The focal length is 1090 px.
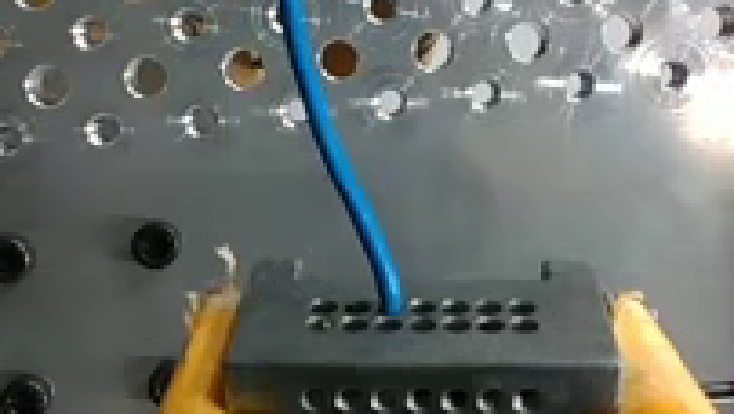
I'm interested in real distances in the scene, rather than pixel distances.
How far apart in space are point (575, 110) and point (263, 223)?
0.232ft

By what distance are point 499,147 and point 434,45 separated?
0.026m

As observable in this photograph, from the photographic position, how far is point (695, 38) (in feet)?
0.751

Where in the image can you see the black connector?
(419, 328)

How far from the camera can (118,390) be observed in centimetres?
23.7

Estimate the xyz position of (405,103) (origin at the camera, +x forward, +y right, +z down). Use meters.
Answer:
(0.230, 0.008, -0.022)

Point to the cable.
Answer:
(296,30)

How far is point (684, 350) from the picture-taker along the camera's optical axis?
239 mm

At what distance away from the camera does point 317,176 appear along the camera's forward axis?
0.232m

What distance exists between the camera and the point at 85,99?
22.8cm

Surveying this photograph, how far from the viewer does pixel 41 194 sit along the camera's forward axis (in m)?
0.231

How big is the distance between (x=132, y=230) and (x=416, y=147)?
62 mm

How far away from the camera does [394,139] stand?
0.757 ft

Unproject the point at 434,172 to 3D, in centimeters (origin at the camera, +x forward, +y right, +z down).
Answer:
(23.2, 1.4, -0.7)

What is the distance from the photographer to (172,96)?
22.8cm

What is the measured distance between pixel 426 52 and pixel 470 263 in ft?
0.151
